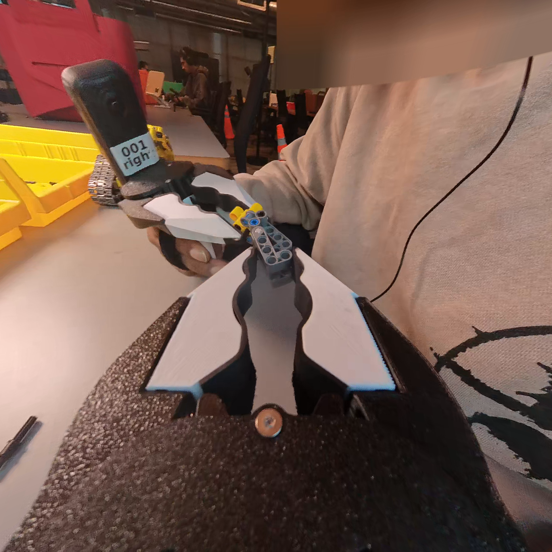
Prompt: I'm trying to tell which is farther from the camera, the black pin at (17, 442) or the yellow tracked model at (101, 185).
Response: yellow tracked model

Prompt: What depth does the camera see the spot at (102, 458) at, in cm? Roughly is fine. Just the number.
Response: 5

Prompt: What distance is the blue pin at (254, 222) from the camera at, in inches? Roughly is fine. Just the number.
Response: 6

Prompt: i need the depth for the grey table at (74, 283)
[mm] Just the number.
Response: 272

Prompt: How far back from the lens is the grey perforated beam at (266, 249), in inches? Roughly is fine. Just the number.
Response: 5

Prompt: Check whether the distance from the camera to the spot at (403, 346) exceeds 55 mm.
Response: Yes

